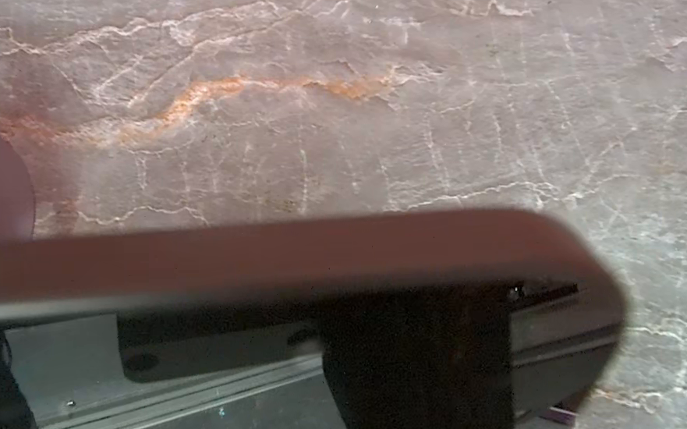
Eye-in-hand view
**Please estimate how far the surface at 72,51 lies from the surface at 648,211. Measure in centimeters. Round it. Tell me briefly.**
Measured in 3D, the distance from the surface at 72,51 to the surface at 648,211 is 21 cm.

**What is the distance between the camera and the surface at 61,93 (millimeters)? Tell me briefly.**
The surface at 61,93 has a depth from the camera of 174 mm.

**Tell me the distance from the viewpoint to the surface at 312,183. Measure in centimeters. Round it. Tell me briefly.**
Measured from the camera, the surface at 312,183 is 19 cm away.

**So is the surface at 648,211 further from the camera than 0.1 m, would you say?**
Yep.

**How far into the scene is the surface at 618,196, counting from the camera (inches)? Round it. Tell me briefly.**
Along the camera's viewing axis, the surface at 618,196 is 8 in out.

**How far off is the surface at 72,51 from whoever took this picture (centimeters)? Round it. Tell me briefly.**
The surface at 72,51 is at a depth of 18 cm.

